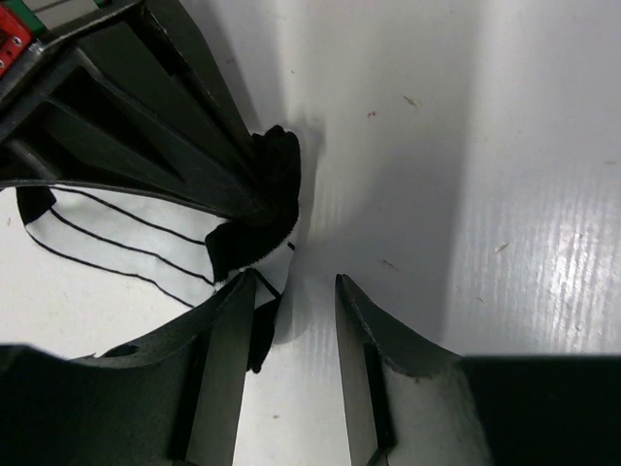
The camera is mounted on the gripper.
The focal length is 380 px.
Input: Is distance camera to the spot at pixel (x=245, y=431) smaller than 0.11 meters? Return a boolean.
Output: False
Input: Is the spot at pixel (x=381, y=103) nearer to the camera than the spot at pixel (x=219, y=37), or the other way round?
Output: The spot at pixel (x=381, y=103).
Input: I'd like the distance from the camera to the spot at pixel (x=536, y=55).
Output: About 0.114 meters.
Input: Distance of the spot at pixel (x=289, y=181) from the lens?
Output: About 0.147 meters.
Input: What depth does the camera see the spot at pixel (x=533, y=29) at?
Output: About 0.114 meters.
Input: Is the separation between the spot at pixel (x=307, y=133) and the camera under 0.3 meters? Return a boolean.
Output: True
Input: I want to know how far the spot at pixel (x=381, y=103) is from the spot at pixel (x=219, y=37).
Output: About 0.076 meters.
